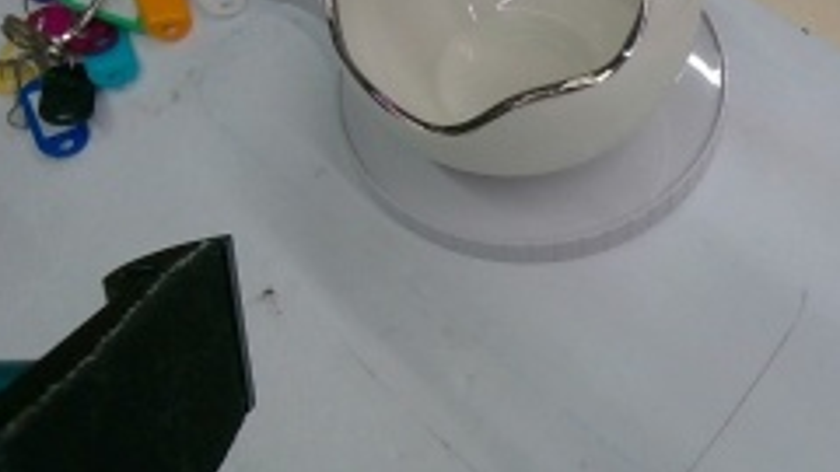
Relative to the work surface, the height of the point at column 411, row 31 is 38 millimetres.
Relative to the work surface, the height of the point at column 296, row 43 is 0 millimetres.
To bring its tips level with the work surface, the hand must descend 173 millimetres.
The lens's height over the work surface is 277 millimetres.
